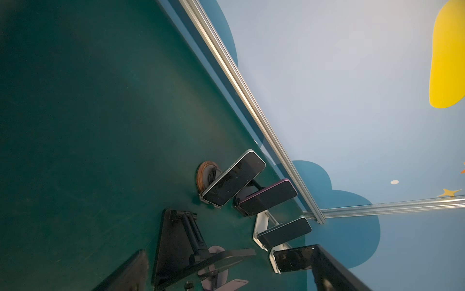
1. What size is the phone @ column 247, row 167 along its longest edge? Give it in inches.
It comes to about 5.8 inches.
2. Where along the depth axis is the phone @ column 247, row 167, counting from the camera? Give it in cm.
About 33.4 centimeters.
